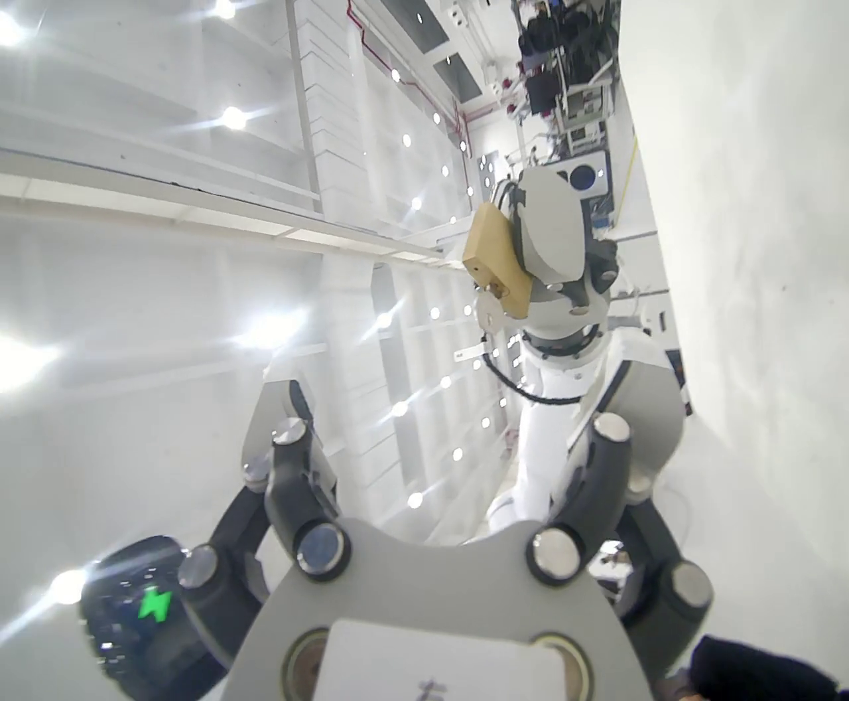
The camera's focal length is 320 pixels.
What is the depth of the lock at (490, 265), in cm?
15.1
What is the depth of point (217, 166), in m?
2.864
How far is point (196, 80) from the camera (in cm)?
277.2
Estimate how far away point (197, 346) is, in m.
2.720
